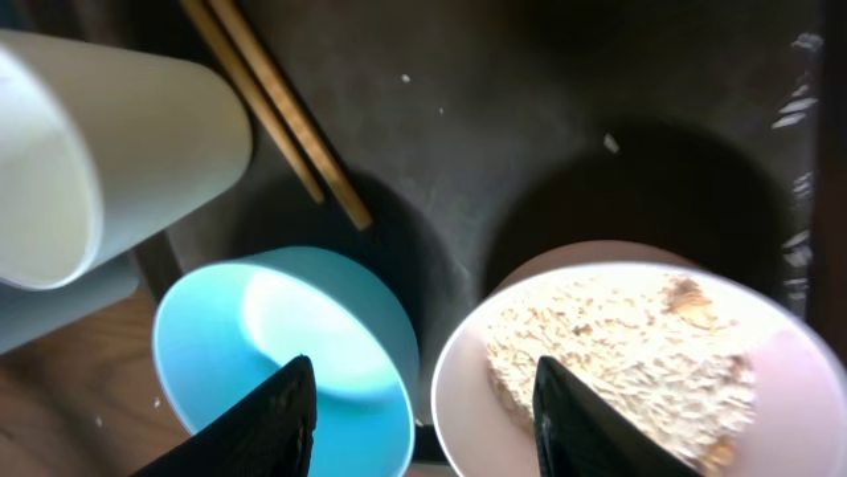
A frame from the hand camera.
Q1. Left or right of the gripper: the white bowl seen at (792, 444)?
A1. Right.

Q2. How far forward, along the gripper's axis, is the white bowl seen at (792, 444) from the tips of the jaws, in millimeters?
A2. 24 millimetres.

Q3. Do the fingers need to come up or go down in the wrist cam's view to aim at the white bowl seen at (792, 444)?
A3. Down.

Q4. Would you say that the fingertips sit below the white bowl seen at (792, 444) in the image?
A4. No.

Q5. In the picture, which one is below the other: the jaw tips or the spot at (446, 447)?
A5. The spot at (446, 447).

